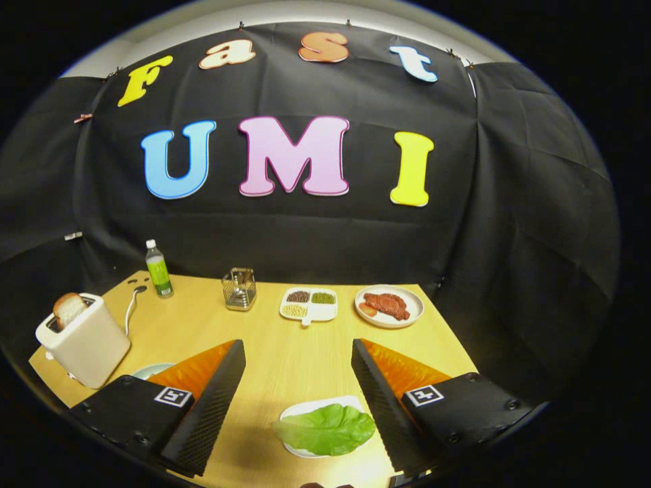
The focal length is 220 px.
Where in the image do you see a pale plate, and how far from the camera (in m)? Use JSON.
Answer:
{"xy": [151, 370], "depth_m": 0.255}

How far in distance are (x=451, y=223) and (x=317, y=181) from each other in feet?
1.804

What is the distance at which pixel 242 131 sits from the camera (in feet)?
1.995

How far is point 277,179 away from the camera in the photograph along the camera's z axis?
676 mm

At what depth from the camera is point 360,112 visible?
61.9cm

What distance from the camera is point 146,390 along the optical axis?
0.158ft

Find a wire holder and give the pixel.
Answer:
(239, 289)

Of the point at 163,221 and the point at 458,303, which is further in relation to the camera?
the point at 458,303

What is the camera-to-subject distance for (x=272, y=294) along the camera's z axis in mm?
660

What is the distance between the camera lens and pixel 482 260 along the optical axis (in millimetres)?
719

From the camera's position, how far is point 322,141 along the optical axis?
643mm

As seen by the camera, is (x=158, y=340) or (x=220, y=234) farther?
(x=220, y=234)

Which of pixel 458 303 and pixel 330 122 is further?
pixel 458 303

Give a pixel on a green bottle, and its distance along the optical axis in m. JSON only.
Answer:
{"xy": [159, 271], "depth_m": 0.537}

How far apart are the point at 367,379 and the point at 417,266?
2.618 ft

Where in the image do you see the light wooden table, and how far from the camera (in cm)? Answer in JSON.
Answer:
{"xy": [283, 352], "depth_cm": 41.7}

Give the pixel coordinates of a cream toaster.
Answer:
(87, 342)

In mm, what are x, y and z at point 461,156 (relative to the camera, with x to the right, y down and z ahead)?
(544, -395, 693)

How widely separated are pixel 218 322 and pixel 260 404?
29.4 centimetres

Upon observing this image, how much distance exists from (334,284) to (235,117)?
0.770 m

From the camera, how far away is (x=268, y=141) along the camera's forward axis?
628 millimetres

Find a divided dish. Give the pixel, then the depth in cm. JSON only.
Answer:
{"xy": [309, 305], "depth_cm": 57.0}

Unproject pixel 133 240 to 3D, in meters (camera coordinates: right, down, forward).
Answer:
(-0.820, -0.027, 0.698)
